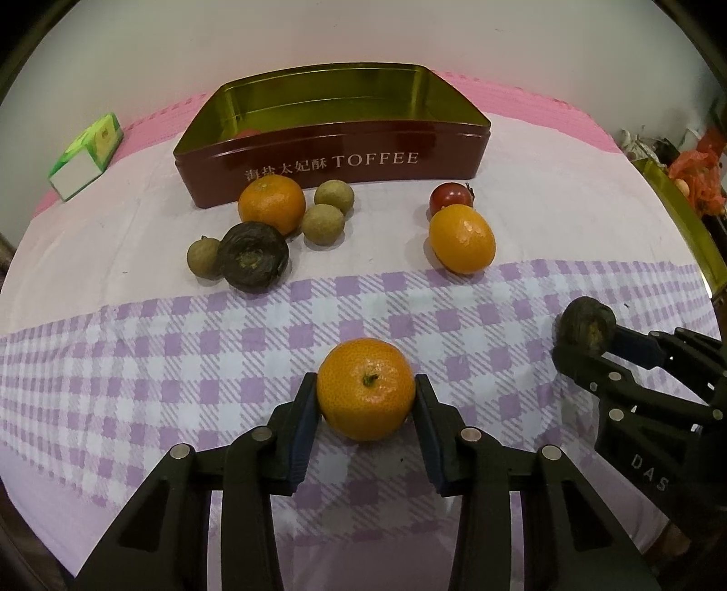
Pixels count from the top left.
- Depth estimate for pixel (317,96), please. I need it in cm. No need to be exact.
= 26
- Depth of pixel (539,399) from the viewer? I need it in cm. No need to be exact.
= 13
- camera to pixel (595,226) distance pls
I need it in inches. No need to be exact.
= 8
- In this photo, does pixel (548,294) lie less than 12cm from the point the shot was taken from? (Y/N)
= N
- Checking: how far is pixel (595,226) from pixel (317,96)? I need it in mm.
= 334
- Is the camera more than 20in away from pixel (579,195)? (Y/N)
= N
